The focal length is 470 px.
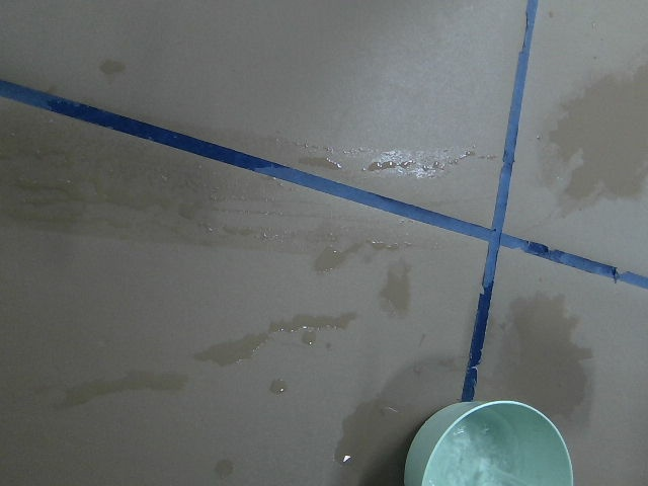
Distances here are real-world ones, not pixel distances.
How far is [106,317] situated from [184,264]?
2.16 inches

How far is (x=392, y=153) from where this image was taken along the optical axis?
0.35 m

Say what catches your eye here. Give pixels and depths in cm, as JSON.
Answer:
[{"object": "bowl", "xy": [491, 450], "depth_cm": 34.9}]

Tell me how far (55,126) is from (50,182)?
0.113 ft

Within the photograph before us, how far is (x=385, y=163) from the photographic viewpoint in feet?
1.13

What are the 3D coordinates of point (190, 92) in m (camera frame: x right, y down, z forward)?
(-0.087, -0.100, 0.307)

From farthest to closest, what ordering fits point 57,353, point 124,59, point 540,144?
point 540,144 > point 124,59 > point 57,353

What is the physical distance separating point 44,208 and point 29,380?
100 millimetres

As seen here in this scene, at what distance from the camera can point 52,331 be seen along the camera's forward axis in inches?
10.82

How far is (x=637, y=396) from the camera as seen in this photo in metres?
0.40

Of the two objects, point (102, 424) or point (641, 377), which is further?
point (641, 377)

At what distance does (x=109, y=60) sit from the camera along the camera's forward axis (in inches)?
11.53

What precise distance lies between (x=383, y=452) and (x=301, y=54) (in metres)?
0.29

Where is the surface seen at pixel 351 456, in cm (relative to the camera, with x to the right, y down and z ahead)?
(1.9, 14.5, 32.4)

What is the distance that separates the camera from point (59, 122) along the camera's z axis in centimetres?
28.2

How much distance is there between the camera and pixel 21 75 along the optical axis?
0.28 metres

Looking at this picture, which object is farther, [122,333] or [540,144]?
[540,144]

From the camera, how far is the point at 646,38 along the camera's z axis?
1.426 feet
